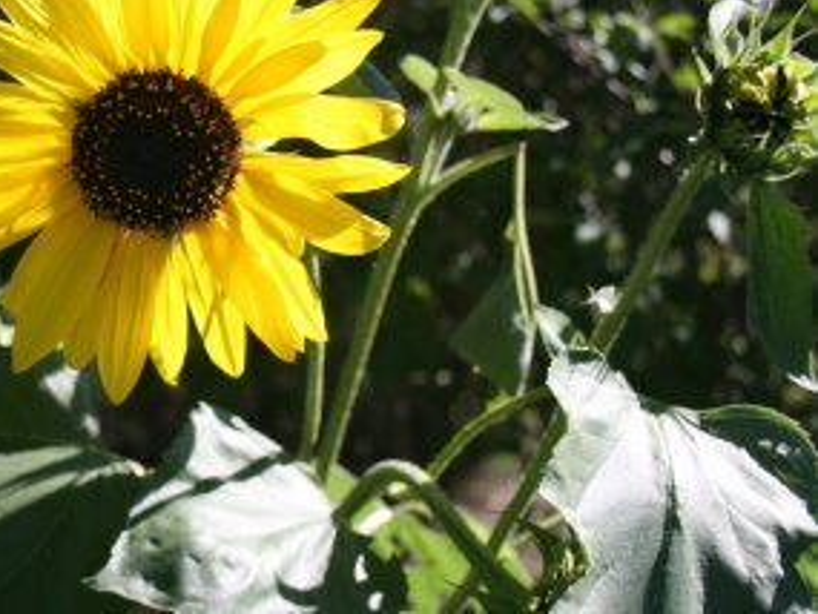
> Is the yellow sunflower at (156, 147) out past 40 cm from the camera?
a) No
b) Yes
b
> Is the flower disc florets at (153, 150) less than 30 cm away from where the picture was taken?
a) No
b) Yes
a
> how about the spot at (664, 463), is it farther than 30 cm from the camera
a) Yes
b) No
a
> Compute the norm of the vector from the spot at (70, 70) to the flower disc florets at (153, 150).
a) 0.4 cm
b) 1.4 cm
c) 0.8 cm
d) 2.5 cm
d
